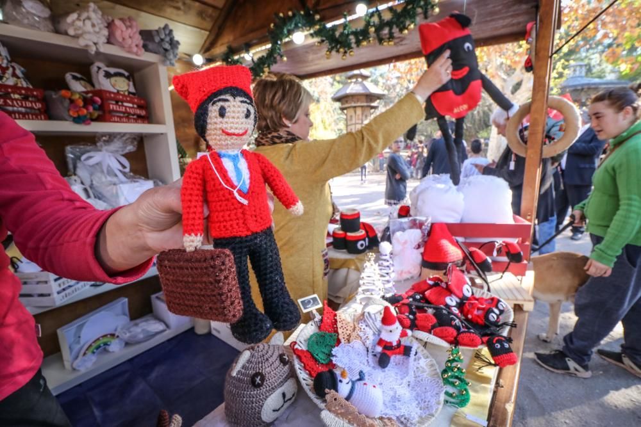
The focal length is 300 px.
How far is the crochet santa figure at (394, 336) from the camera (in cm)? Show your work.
Edges: (386, 305), (400, 355)
Actual span: about 11.5 cm
Apparent span = sqrt((400 - 386)^2 + (355 - 305)^2) = 52 px
Depth = focal length * actual span / apparent span = 300 * 11.5 / 52 = 66.3 cm
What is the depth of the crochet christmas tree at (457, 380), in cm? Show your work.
Edges: (452, 347), (460, 408)
Actual span: about 13.1 cm
Apparent span = sqrt((460 - 452)^2 + (408 - 347)^2) = 62 px
Depth = focal length * actual span / apparent span = 300 * 13.1 / 62 = 63.4 cm
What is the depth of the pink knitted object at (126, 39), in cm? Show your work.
Edges: (128, 17), (128, 53)
Actual span: about 16.5 cm
Apparent span = 53 - 17 = 36 px
Depth = focal length * actual span / apparent span = 300 * 16.5 / 36 = 137.5 cm
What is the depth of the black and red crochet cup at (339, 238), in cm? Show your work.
Edges: (338, 227), (339, 250)
Actual span: about 12.0 cm
Apparent span = sqrt((339 - 338)^2 + (250 - 227)^2) = 23 px
Depth = focal length * actual span / apparent span = 300 * 12.0 / 23 = 156.5 cm
